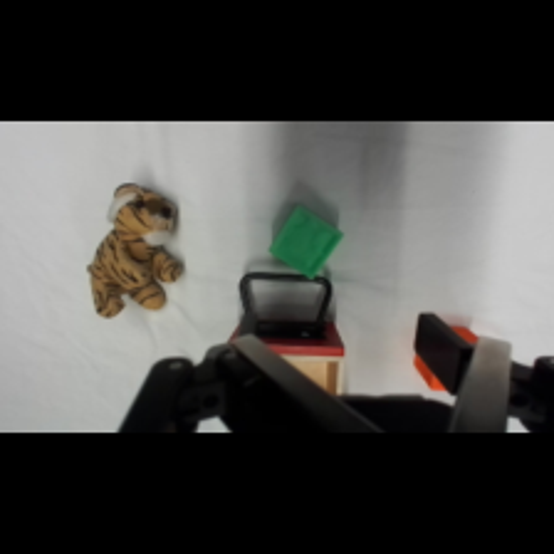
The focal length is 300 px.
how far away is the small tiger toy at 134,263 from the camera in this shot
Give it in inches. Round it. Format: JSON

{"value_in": 12}

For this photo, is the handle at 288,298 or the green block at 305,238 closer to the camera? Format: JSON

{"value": "green block"}

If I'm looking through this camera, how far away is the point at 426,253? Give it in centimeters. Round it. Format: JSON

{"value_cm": 35}

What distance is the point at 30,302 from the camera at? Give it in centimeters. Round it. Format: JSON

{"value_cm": 39}

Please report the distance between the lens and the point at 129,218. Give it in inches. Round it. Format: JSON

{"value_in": 12}

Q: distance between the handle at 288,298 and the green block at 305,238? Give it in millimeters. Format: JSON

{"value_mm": 88}

